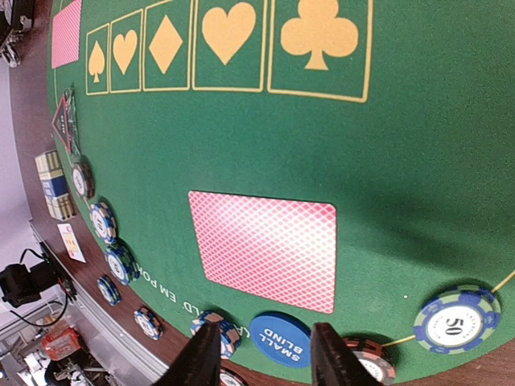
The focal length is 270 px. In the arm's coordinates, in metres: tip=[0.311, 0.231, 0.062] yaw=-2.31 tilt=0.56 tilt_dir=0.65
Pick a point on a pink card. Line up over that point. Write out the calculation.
Pink card: pixel (269, 248)
Spot straight below the gripper: (315, 274)
Offset right in the image ≈ -0.027 m
Offset up in the image ≈ 0.008 m
Image right, in the arm's axes = (cos(yaw), sin(yaw)) = (cos(-2.31), sin(-2.31)) = (-0.674, -0.739)
Image up, in the arm's axes = (-sin(yaw), cos(yaw)) = (0.739, -0.674)
Move = offset right × image right + offset up × image up = -0.027 × (-0.674, -0.739) + 0.008 × (0.739, -0.674) = (0.024, 0.015) m
Target = tip + move = (0.311, 0.231) + (0.024, 0.015) = (0.335, 0.246) m
Length of the move = √(0.024² + 0.015²) = 0.028 m
Lined up to begin with (within 0.02 m)? 0.028 ≥ 0.02, so no
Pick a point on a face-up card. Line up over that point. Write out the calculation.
Face-up card: pixel (65, 228)
Spot straight below the gripper: (315, 274)
Offset right in the image ≈ -0.392 m
Offset up in the image ≈ -0.077 m (measured in the arm's xy plane; from this camera angle, the point appears above the landing spot)
Image right, in the arm's axes = (cos(yaw), sin(yaw)) = (cos(-2.31), sin(-2.31)) = (-0.674, -0.739)
Image up, in the arm's axes = (-sin(yaw), cos(yaw)) = (0.739, -0.674)
Move = offset right × image right + offset up × image up = -0.392 × (-0.674, -0.739) + (-0.077) × (0.739, -0.674) = (0.207, 0.342) m
Target = tip + move = (0.311, 0.231) + (0.207, 0.342) = (0.518, 0.573) m
Length of the move = √(0.207² + 0.342²) = 0.400 m
Lined up to begin with (within 0.02 m)? 0.400 ≥ 0.02, so no
